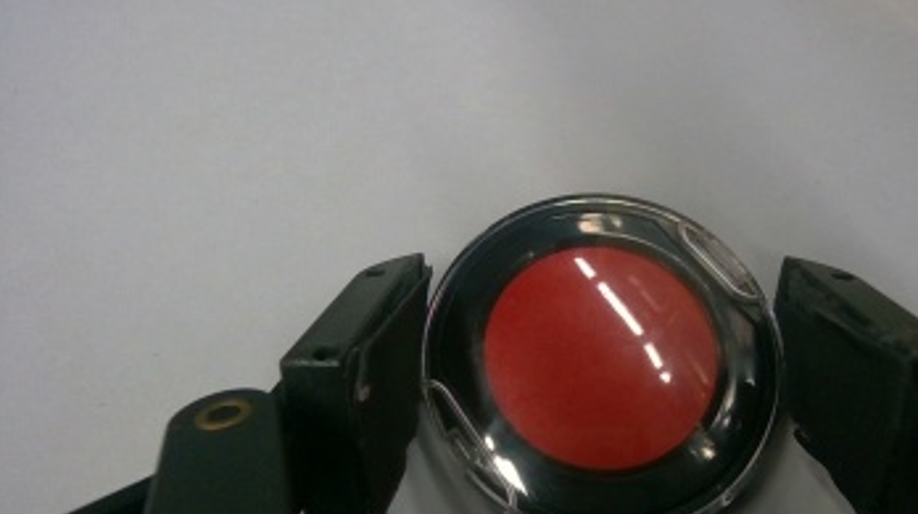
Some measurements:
- the red disc grip opening: 0.034 metres
- the red disc range from camera: 0.086 metres
